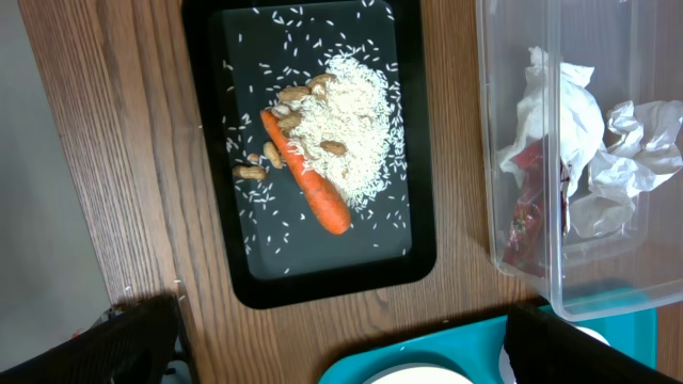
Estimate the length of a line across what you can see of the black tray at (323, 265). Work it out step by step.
True size ≈ 20.8 cm
Opposite edges: (208, 155), (428, 138)
Apparent size = √((428 - 208)² + (155 - 138)²) = 221 px
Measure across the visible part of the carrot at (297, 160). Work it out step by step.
True size ≈ 12.8 cm
Opposite edges: (264, 110), (344, 230)
Apparent size = √((344 - 264)² + (230 - 110)²) = 144 px
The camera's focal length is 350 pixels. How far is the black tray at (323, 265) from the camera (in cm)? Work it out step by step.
Depth = focal length × true size / apparent size = 350 × 20.8 / 221 = 32.9 cm
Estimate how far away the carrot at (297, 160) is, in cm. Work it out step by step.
Depth = focal length × true size / apparent size = 350 × 12.8 / 144 = 31.1 cm
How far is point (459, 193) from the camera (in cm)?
36.0
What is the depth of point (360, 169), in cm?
33.1
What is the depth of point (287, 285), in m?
0.345
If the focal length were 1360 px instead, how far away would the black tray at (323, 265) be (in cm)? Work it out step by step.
Depth = focal length × true size / apparent size = 1360 × 20.8 / 221 = 128.0 cm
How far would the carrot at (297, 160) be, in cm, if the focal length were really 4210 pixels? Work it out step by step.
Depth = focal length × true size / apparent size = 4210 × 12.8 / 144 = 374.2 cm
